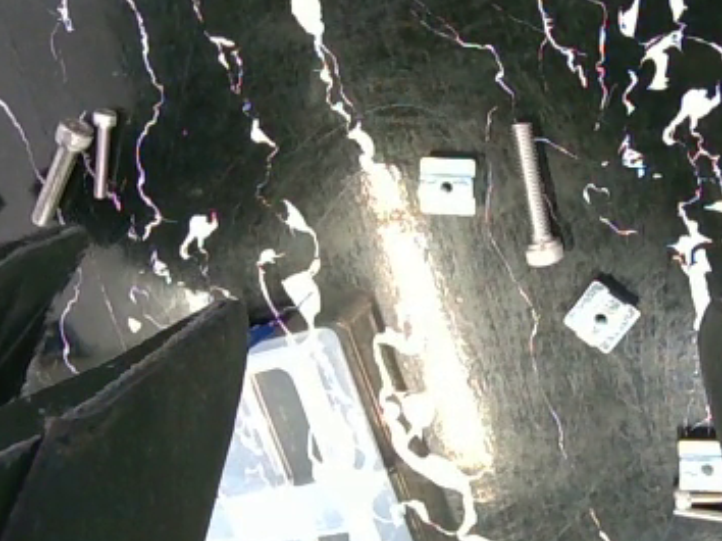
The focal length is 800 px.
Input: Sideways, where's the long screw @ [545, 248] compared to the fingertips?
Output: 0.024 m right.
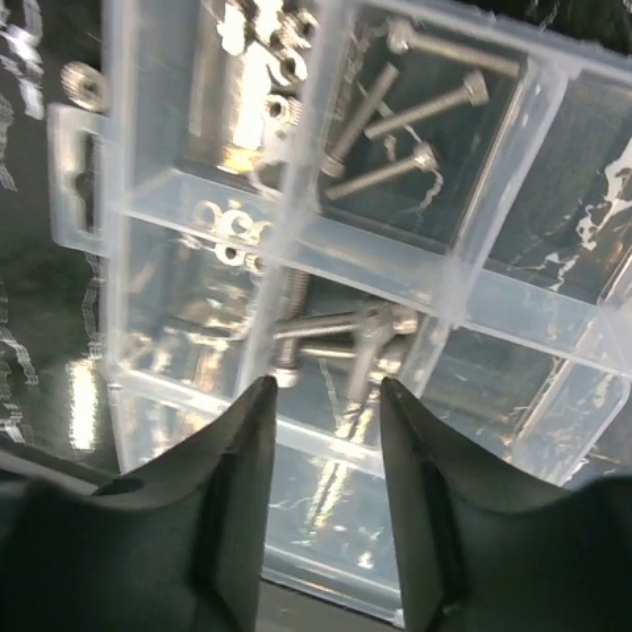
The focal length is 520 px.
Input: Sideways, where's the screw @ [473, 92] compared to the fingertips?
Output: 0.041 m right.
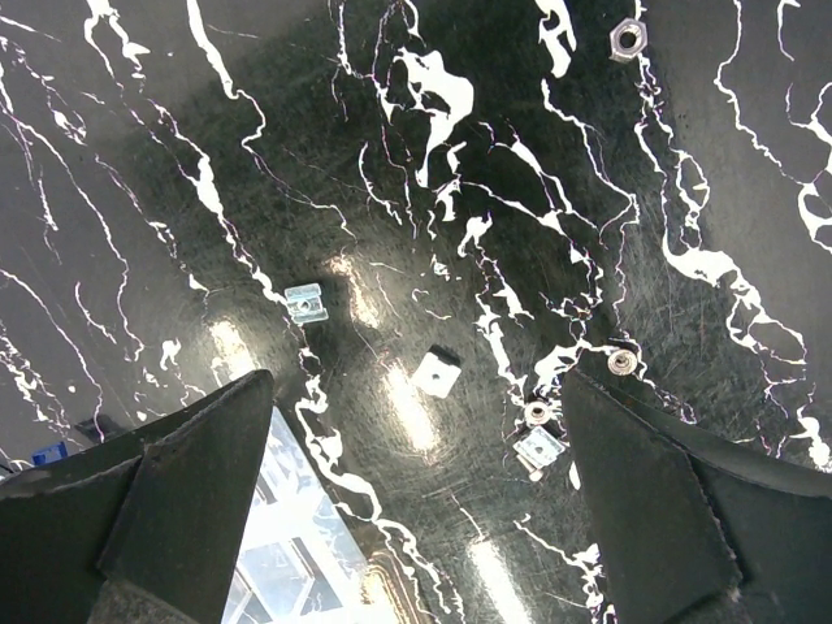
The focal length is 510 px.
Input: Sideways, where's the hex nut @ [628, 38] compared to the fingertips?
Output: 0.086 m right.
